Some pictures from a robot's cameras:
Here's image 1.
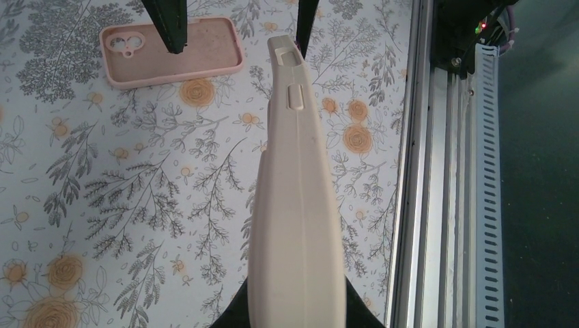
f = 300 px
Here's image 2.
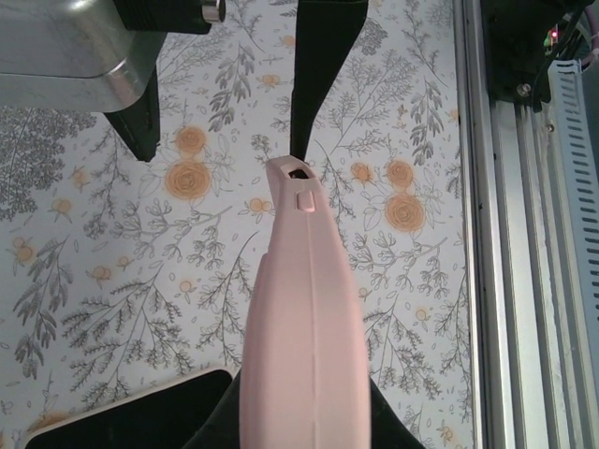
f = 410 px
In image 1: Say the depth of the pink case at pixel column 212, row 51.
0.359 metres
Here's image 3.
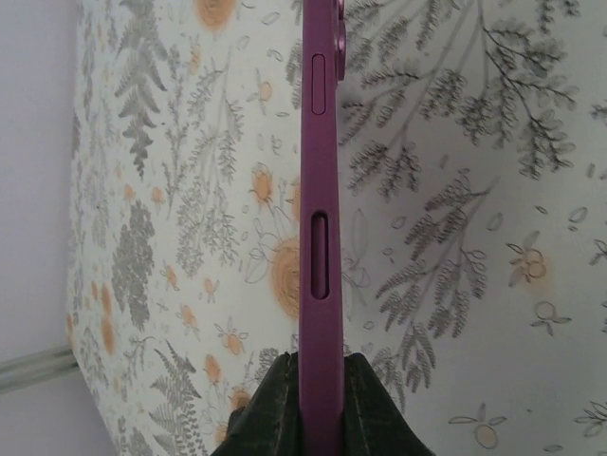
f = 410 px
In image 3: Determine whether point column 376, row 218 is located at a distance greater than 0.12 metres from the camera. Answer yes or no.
yes
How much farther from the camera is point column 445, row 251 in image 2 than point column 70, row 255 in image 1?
0.109 metres
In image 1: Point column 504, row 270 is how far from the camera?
0.367 metres
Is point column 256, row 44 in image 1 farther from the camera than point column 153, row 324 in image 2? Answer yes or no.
yes
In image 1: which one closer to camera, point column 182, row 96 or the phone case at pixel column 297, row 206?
the phone case at pixel column 297, row 206
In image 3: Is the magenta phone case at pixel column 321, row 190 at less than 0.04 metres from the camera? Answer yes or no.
no
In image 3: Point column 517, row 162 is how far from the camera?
0.125 metres
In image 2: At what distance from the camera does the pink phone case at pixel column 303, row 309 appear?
0.067 metres
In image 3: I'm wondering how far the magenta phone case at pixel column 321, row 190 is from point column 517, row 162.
0.078 metres
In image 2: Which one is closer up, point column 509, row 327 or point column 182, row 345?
point column 182, row 345
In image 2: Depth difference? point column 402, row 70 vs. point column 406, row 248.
0.068 metres
